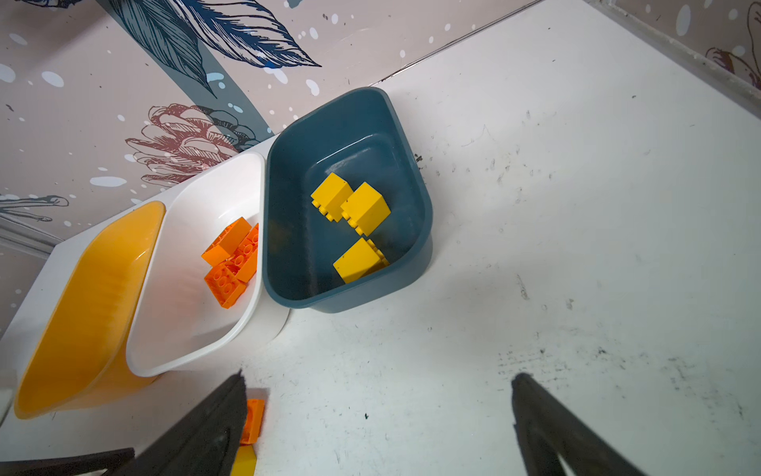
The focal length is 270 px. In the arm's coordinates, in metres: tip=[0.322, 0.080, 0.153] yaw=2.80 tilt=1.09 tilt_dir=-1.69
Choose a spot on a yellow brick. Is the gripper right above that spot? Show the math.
Yellow brick: pixel (331, 194)
Going straight down, the gripper lands at: (447, 404)
Gap right in the image: about -0.098 m
Gap up in the image: about 0.195 m
Image right, in the arm's axes = (cos(yaw), sin(yaw)) = (cos(2.80), sin(2.80)) = (-0.942, 0.335)
Image up, in the arm's axes = (-sin(yaw), cos(yaw)) = (-0.335, -0.942)
Move = gap right * image right + gap up * image up = -0.098 * (-0.942, 0.335) + 0.195 * (-0.335, -0.942) = (0.027, -0.217) m
New position = tip + move = (0.322, 0.080) + (0.027, -0.217) = (0.349, -0.137) m
Distance to move = sqrt(0.027^2 + (-0.217)^2) = 0.219 m
Lined up (within 0.02 m)? 0.219 >= 0.02, so no
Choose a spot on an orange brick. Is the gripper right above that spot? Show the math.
Orange brick: pixel (231, 237)
Going straight down, the gripper lands at: (447, 404)
Gap right in the image: about -0.235 m
Gap up in the image: about 0.170 m
Image right, in the arm's axes = (cos(yaw), sin(yaw)) = (cos(2.80), sin(2.80)) = (-0.942, 0.335)
Image up, in the arm's axes = (-sin(yaw), cos(yaw)) = (-0.335, -0.942)
Move = gap right * image right + gap up * image up = -0.235 * (-0.942, 0.335) + 0.170 * (-0.335, -0.942) = (0.164, -0.239) m
New position = tip + move = (0.322, 0.080) + (0.164, -0.239) = (0.486, -0.159) m
Distance to move = sqrt(0.164^2 + (-0.239)^2) = 0.290 m
Lined up (within 0.02 m)? 0.290 >= 0.02, so no
